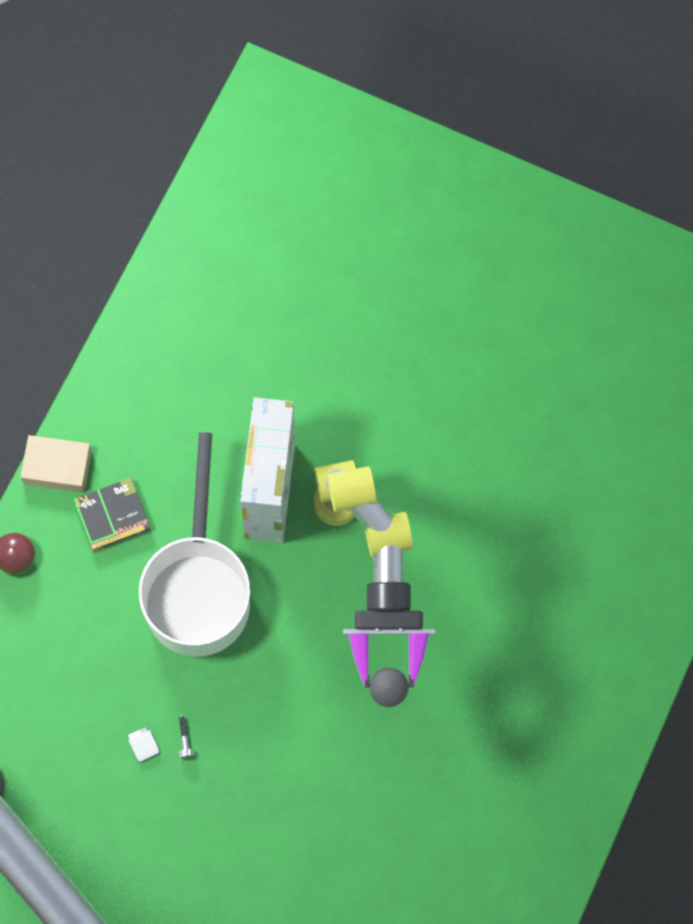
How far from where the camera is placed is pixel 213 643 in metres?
3.34

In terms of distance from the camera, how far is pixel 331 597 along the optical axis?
3.44 m

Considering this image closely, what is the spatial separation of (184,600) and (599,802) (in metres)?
0.72

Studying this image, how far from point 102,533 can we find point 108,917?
597mm

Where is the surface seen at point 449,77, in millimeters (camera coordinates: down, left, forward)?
(-804, -216, 4530)

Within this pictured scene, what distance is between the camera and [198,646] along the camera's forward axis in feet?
10.93

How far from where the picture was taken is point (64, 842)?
10.888 ft

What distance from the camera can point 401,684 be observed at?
308.0cm

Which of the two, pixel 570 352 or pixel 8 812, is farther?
pixel 570 352

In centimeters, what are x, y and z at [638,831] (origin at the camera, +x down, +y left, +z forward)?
(69.2, -54.7, 406.4)

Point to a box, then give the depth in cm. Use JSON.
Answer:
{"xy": [268, 470], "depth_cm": 327.9}

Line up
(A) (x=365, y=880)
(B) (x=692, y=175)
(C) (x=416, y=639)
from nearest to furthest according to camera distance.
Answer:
(C) (x=416, y=639)
(A) (x=365, y=880)
(B) (x=692, y=175)

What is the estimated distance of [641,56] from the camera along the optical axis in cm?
455.1

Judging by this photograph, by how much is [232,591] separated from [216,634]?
0.244ft

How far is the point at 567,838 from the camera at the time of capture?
10.930ft

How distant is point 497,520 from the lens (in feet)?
11.43

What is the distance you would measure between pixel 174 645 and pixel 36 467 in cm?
37.2

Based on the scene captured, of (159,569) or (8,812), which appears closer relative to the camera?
(8,812)
